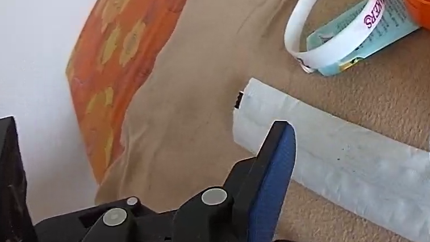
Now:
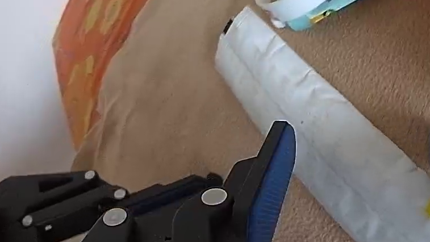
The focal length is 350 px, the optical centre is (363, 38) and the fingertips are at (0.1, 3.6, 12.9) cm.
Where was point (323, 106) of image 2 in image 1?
[355, 139]
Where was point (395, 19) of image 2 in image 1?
[418, 66]
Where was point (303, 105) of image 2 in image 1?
[335, 146]
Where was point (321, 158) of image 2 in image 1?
[353, 189]
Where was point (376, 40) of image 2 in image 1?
[401, 85]
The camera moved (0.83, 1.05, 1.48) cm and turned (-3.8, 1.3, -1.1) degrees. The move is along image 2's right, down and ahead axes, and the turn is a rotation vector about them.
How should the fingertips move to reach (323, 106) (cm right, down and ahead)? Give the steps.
Match in image 1: (355, 139)
Lens distortion: small
Corrected for the turn = (355, 139) rotated by (3.8, -1.3, 1.1) degrees = (346, 114)
Shift in x = 346 - 323 = 23 px
Pixels from centre = 346 - 363 = -17 px
Depth = (focal length * move right - pixels from centre * move ahead) / shift = (350 * 0.83 - (-17) * 1.48) / 23 = (290.5 - (-25.16)) / 23 = 315.66 / 23 = 13.7 cm
Right of the camera = (x - centre x) * depth / focal length = (323 - 363) * 13.7 / 350 = -1.6 cm
Down from the camera = (y - centre y) * depth / focal length = (106 - 38) * 13.7 / 350 = 2.7 cm
From the fingertips = (right, down, depth) - fingertips = (-1.6, 2.7, 13.7) - (0.1, 3.6, 12.9) = (-1.7, -0.9, 0.8) cm
Would closing now pinch that exact spot? maybe
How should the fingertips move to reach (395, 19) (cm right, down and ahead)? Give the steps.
Match in image 1: (418, 66)
Lens distortion: small
Corrected for the turn = (418, 66) rotated by (3.8, -1.3, 1.1) degrees = (409, 44)
Shift in y = 44 - 19 = 25 px
Pixels from centre = 44 - 38 = 6 px
Depth = (focal length * move down - pixels from centre * move ahead) / shift = (350 * 1.05 - 6 * 1.48) / 25 = (367.5 - 8.88) / 25 = 358.62 / 25 = 14.3 cm
Right of the camera = (x - centre x) * depth / focal length = (395 - 363) * 14.3 / 350 = 1.3 cm
Down from the camera = (y - centre y) * depth / focal length = (19 - 38) * 14.3 / 350 = -0.8 cm
From the fingertips = (right, down, depth) - fingertips = (1.3, -0.8, 14.3) - (0.1, 3.6, 12.9) = (1.2, -4.4, 1.4) cm
Would closing now pinch that exact spot? no
